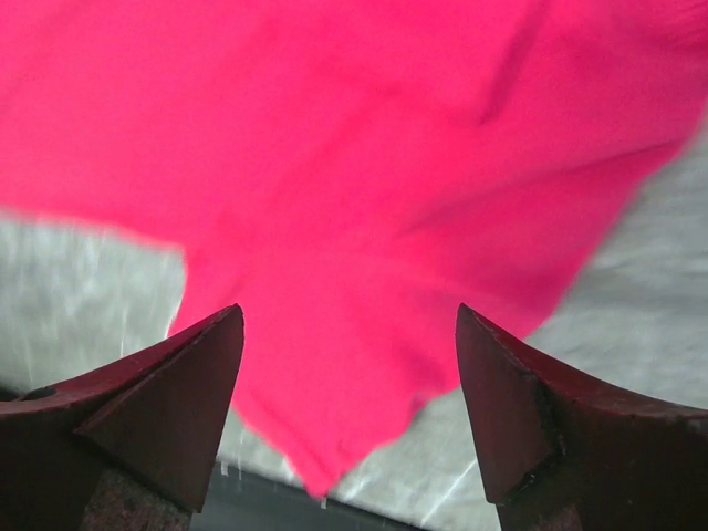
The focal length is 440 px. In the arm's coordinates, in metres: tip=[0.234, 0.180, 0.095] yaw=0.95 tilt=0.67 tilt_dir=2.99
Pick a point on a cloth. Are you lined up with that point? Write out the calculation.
Cloth: pixel (362, 166)
Going straight down, the gripper lands at: (409, 256)
Error right in the picture ≈ -0.026 m
Error up in the picture ≈ 0.045 m
Picture right, in the arm's axes = (cos(yaw), sin(yaw)) = (cos(0.95), sin(0.95)) = (0.582, 0.813)
Picture up, in the arm's axes = (-sin(yaw), cos(yaw)) = (-0.813, 0.582)
Move = error right · picture right + error up · picture up = -0.026 · (0.582, 0.813) + 0.045 · (-0.813, 0.582) = (-0.052, 0.005) m
Target = tip + move = (0.234, 0.180) + (-0.052, 0.005) = (0.182, 0.185) m
Distance to move = √((-0.052)² + 0.005²) = 0.052 m
Lined up (within 0.02 m)? 0.052 ≥ 0.02, so no
